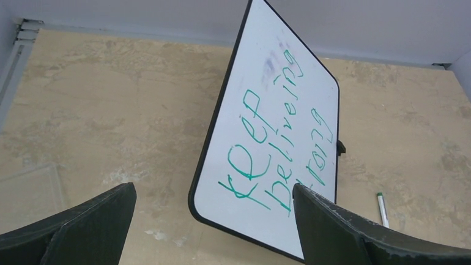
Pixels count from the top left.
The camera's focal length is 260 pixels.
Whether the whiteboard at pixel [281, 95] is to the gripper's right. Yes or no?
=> Yes.
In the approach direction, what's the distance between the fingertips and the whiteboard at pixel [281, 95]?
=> Approx. 28.1 cm.
